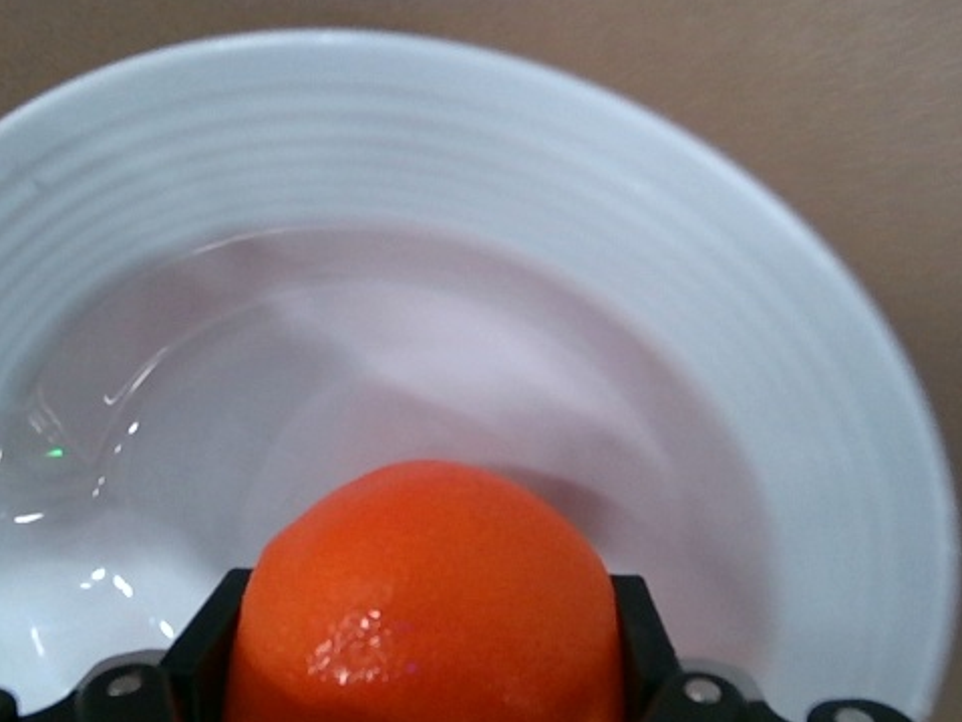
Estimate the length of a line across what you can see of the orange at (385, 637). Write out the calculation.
True size ≈ 6.1 cm
Opposite edges: (236, 637), (618, 637)
Size in pixels = 618 - 236 = 382 px
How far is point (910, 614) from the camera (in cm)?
15.3
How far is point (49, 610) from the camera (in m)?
0.177
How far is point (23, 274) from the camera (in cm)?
15.1
